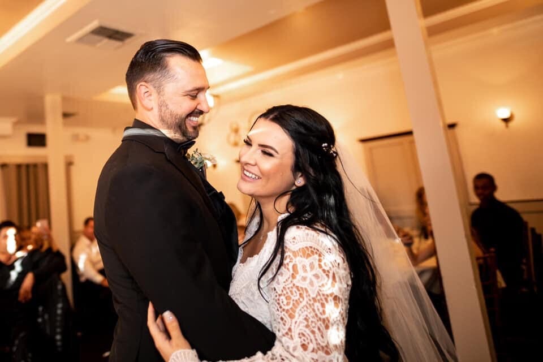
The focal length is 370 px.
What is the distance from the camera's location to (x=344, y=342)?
1171 mm

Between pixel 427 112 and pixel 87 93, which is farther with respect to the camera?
pixel 87 93

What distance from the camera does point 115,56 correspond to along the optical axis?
3646 millimetres

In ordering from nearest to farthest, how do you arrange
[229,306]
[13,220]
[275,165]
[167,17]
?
[229,306] → [275,165] → [167,17] → [13,220]

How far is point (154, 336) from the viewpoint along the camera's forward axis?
102 centimetres

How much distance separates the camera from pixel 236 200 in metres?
7.10

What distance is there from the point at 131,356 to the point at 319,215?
78 centimetres

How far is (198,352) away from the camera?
1052 millimetres

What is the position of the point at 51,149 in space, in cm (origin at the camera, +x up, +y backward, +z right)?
(39, -467, -274)

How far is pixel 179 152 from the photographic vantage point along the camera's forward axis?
4.08 ft

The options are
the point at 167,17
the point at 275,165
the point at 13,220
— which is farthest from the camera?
the point at 13,220

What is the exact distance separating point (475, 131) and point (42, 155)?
7246mm

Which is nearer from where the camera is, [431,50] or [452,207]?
[452,207]

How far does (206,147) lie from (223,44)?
10.2 ft

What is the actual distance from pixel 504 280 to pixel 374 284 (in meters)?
3.38

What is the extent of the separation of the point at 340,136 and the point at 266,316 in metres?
5.20

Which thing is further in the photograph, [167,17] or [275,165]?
[167,17]

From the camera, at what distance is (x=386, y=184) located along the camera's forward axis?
582 cm

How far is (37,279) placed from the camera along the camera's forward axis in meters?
3.57

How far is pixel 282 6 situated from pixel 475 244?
267 centimetres

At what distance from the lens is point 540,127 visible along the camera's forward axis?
475 centimetres

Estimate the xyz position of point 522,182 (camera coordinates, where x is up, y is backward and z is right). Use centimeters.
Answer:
(-3, -487, 327)

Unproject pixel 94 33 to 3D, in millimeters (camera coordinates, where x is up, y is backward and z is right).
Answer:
(1227, -3119, -1477)
